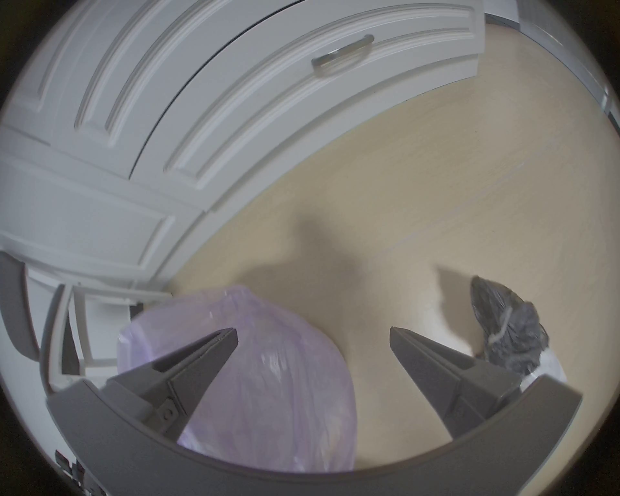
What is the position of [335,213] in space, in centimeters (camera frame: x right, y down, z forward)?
(4.5, -6.2, 29.4)

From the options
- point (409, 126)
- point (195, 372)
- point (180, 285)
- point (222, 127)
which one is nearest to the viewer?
point (195, 372)

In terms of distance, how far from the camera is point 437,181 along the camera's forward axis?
22.1cm

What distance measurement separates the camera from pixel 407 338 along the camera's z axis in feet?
0.232

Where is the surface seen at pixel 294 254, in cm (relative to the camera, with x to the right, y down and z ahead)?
(-2.9, 1.2, 31.7)

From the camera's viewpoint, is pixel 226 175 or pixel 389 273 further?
pixel 226 175

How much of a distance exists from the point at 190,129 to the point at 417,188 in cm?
37.1

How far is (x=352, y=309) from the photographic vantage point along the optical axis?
25.0 cm

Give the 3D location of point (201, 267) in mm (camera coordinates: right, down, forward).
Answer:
(-329, 58, 453)

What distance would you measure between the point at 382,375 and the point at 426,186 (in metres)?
0.306

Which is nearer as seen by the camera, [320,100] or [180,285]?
[320,100]

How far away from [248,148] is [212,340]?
306 millimetres

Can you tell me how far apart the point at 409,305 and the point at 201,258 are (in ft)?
1.780

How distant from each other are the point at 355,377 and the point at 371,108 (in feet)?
1.632

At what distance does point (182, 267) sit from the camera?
0.513m

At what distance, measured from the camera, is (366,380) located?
0.213 meters

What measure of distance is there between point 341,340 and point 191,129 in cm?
40.8

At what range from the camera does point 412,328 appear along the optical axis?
0.203 m

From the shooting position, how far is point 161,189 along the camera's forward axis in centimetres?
24.6

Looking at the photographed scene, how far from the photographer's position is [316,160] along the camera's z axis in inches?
13.09

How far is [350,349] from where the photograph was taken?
0.778ft

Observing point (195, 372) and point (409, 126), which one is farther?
point (409, 126)

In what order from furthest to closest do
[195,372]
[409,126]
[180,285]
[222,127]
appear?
[180,285], [409,126], [222,127], [195,372]
